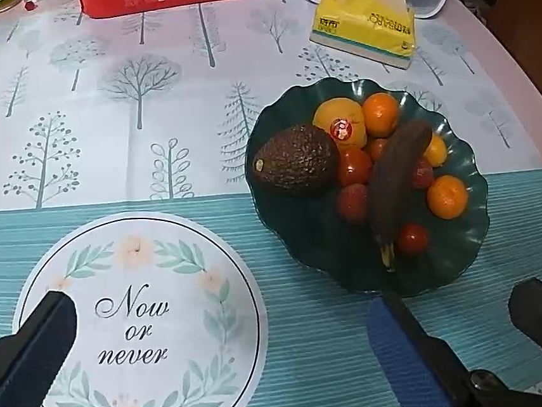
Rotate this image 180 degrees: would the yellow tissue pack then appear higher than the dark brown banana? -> no
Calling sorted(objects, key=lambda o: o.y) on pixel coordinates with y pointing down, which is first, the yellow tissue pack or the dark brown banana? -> the yellow tissue pack
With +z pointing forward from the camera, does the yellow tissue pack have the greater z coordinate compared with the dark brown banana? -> yes
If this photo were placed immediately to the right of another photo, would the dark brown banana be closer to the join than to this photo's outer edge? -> no
